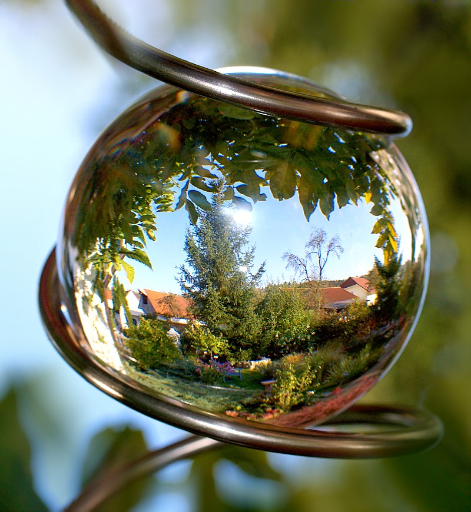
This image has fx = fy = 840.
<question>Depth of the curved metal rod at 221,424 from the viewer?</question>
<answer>5.2 inches</answer>
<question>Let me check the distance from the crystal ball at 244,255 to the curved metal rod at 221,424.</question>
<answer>1.1 inches</answer>
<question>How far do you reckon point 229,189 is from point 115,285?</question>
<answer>0.9 inches</answer>
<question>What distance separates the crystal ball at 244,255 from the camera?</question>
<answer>4.8 inches</answer>
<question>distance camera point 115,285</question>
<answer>5.0 inches</answer>
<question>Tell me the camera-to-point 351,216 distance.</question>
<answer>5.0 inches</answer>
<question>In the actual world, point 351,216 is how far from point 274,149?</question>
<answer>0.6 inches</answer>
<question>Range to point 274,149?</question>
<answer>4.9 inches</answer>
